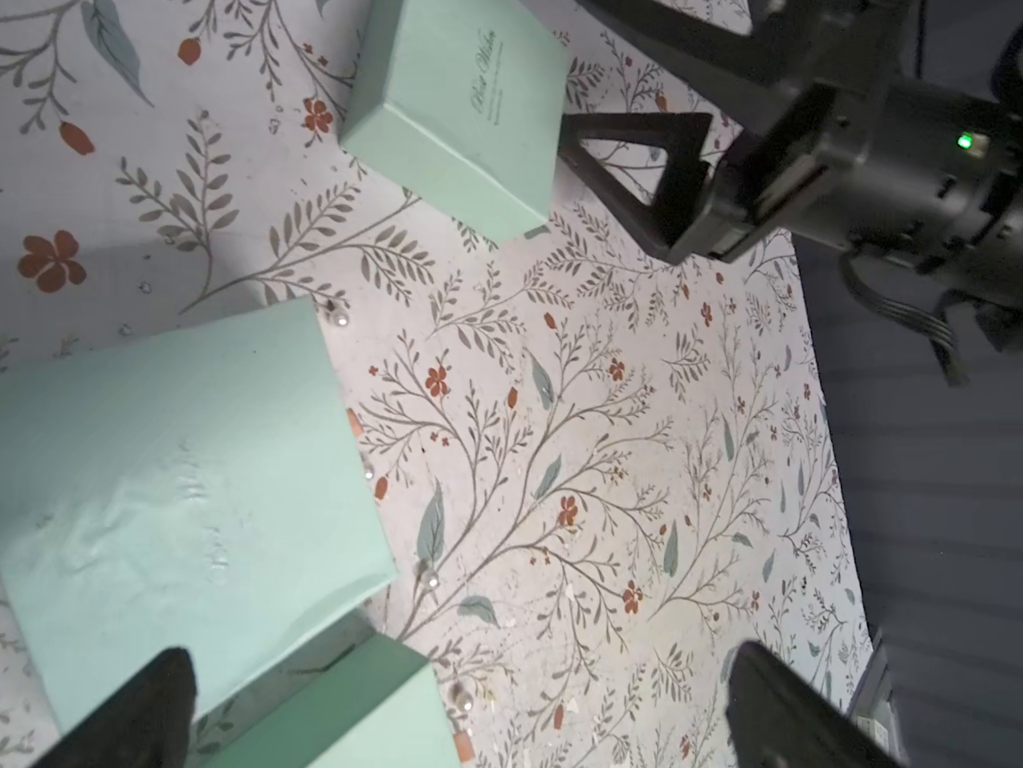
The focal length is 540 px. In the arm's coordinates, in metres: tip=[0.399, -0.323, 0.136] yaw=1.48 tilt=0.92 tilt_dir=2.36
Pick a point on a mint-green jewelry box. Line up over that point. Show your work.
Mint-green jewelry box: at (455, 110)
Going straight down, the gripper lands at: (279, 598)
Gap right in the picture ≈ 0.058 m
Gap up in the picture ≈ 0.167 m
Picture right, in the arm's axes = (cos(yaw), sin(yaw)) = (cos(1.48), sin(1.48)) = (0.091, 0.996)
Picture up, in the arm's axes = (-sin(yaw), cos(yaw)) = (-0.996, 0.091)
Move = gap right * picture right + gap up * picture up = 0.058 * (0.091, 0.996) + 0.167 * (-0.996, 0.091) = (-0.161, 0.073) m
Goal = tip + move = (0.399, -0.323) + (-0.161, 0.073) = (0.238, -0.250) m
Length of the move = sqrt((-0.161)^2 + 0.073^2) = 0.177 m
Lined up before moving (within 0.02 m)? 0.177 >= 0.02, so no
